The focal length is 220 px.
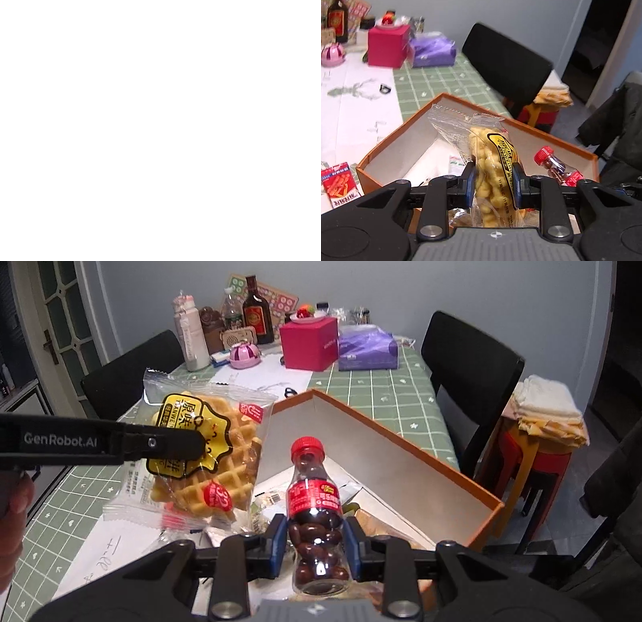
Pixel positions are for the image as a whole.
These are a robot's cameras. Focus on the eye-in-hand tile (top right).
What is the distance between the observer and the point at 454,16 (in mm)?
901

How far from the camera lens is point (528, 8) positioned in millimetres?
1012

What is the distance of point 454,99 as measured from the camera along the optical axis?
37.7 cm

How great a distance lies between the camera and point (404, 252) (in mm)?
51

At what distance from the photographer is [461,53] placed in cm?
83.1

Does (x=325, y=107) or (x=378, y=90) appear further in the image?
(x=378, y=90)

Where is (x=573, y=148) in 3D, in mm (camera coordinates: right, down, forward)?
(153, 31, 339)

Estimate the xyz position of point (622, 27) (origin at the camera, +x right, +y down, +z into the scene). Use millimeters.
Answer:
(1462, -1060, 1714)

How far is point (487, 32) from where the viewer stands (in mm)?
783

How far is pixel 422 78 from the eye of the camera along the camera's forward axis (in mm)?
622

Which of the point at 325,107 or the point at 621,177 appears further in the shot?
the point at 621,177

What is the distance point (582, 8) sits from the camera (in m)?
1.121

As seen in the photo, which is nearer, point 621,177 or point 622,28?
point 621,177

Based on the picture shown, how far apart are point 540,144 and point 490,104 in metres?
0.257

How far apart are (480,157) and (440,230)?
7.8 centimetres

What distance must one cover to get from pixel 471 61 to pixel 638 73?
7.431 ft

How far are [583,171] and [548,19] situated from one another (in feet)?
3.519
